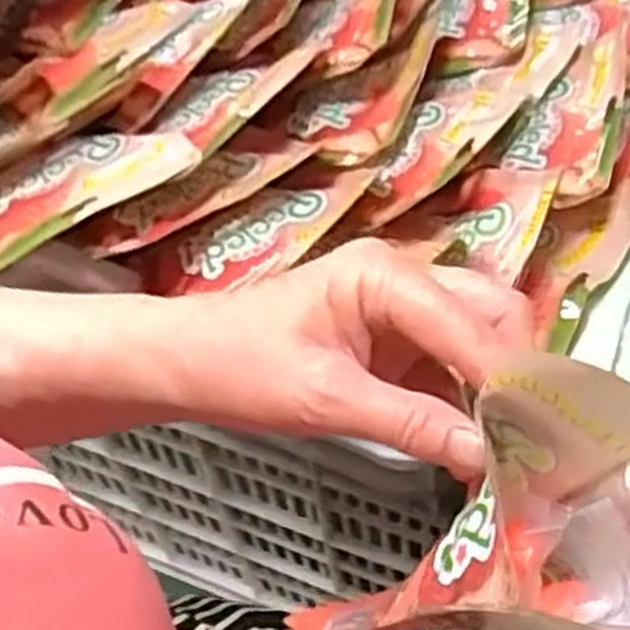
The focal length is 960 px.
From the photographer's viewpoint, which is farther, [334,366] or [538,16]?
[538,16]

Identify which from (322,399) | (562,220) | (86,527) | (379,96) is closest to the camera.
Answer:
(86,527)

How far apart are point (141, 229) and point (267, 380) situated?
1.060 feet

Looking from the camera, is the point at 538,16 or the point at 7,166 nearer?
the point at 7,166

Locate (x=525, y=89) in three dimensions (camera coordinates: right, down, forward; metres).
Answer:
(0.140, -0.147, 0.650)

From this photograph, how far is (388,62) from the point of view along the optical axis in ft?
2.318

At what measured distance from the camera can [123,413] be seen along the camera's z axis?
0.377 meters

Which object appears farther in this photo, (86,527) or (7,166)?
(7,166)

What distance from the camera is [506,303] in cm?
34.2

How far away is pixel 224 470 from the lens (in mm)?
887

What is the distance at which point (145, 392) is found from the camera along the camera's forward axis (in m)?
0.356

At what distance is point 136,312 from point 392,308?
0.325ft

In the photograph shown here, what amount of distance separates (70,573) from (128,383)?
4.11 inches

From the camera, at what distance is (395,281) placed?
32.8cm

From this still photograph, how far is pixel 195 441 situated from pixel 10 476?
57.9 centimetres

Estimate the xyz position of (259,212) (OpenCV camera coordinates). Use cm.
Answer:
(-3.2, -6.0, 61.6)

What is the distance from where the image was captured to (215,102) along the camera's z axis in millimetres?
667

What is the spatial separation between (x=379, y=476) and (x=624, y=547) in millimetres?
372

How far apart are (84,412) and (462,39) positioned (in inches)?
17.85

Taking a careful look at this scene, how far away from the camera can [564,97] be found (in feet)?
2.133

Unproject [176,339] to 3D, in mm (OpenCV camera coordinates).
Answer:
(-47, 10, 349)

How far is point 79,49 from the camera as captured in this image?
73.7 centimetres

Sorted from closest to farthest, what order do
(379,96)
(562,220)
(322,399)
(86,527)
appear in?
(86,527) < (322,399) < (562,220) < (379,96)
